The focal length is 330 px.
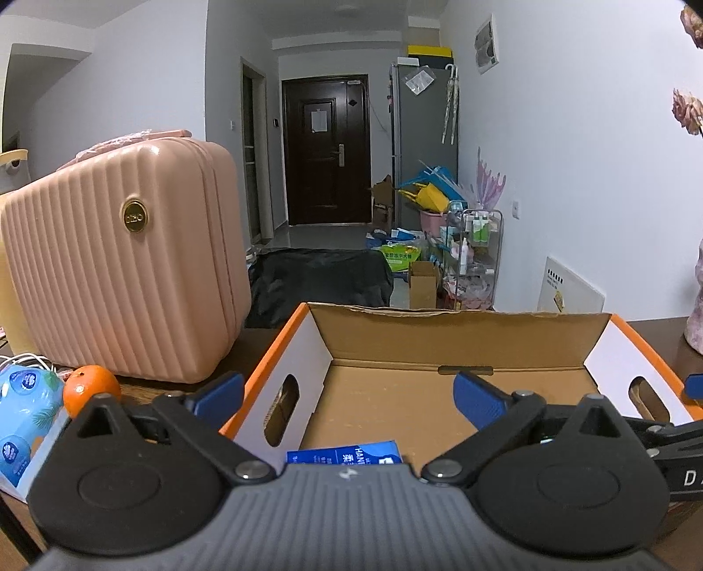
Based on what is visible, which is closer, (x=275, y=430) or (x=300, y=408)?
(x=275, y=430)

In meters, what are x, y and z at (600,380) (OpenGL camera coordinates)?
(0.259, -0.090, -0.257)

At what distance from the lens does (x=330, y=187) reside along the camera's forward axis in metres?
4.452

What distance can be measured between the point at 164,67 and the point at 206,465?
2.982 metres

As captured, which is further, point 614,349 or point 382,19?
point 382,19

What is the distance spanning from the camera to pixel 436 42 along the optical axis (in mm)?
2592

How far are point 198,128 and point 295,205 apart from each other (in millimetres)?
2507

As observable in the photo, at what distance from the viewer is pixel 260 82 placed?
127.66 inches

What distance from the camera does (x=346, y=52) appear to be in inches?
141.71

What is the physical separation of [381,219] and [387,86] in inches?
74.25

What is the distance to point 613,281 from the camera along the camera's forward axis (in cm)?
78.4

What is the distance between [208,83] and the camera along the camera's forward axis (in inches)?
79.88

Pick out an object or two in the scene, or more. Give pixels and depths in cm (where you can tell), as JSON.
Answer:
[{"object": "pink suitcase", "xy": [128, 272], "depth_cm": 23.6}, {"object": "light blue tissue package", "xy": [26, 415]}]

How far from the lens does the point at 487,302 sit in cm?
191.6

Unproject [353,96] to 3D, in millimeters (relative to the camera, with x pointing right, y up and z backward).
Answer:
(46, 2689, -3914)

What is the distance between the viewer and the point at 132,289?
0.243 meters

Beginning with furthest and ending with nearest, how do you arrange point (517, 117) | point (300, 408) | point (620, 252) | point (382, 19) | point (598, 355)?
1. point (382, 19)
2. point (517, 117)
3. point (620, 252)
4. point (598, 355)
5. point (300, 408)

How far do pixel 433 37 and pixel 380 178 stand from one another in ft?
7.044
